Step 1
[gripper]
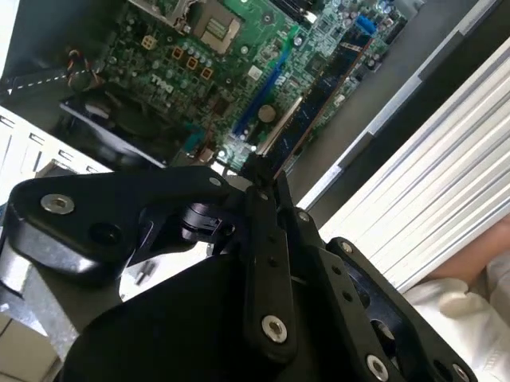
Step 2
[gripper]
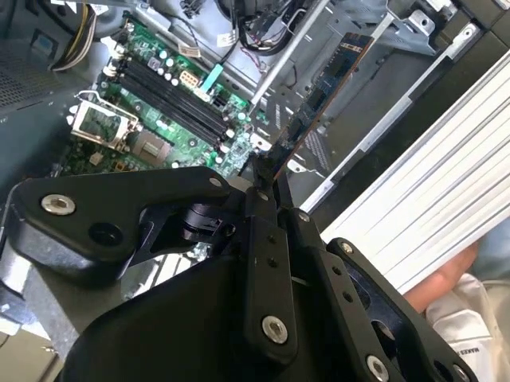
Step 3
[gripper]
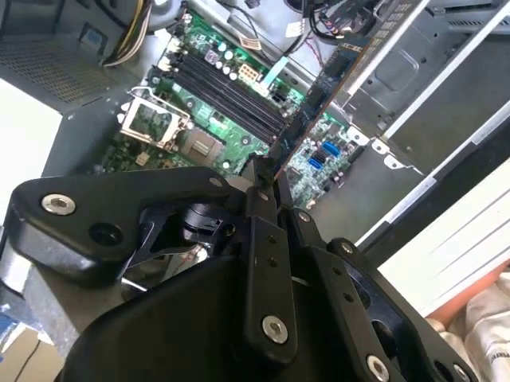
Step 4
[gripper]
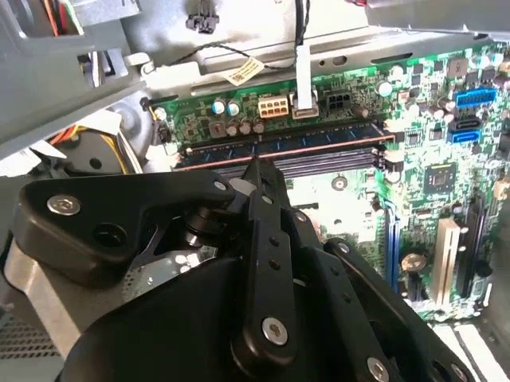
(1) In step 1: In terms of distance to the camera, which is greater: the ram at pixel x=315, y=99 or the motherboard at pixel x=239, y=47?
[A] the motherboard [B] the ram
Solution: A
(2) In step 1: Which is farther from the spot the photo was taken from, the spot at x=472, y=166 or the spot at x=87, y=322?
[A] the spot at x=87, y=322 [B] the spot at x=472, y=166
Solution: B
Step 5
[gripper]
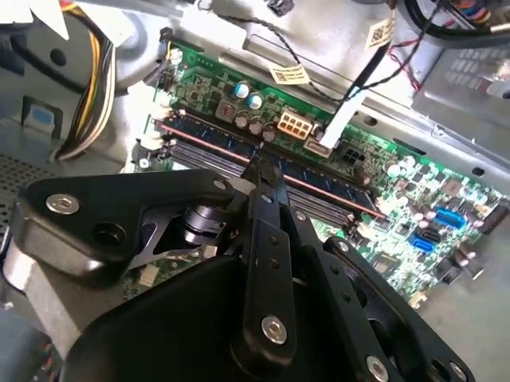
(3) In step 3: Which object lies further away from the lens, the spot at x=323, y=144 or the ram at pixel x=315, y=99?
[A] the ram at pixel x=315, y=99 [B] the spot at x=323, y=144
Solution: B
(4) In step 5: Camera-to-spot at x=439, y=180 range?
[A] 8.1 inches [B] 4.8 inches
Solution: A
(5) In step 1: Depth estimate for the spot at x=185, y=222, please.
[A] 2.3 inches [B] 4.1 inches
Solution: B
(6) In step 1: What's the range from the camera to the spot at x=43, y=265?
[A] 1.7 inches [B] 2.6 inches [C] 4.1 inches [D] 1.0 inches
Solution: B
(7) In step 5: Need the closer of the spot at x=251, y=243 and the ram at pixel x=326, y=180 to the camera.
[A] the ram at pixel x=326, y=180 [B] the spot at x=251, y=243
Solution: B
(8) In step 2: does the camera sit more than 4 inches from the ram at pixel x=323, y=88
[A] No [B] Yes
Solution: B
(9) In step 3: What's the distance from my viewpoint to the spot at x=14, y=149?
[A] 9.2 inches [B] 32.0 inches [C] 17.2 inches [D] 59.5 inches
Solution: A
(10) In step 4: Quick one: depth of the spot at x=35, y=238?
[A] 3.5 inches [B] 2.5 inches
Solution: B
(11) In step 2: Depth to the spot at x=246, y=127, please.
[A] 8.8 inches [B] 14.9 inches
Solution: B
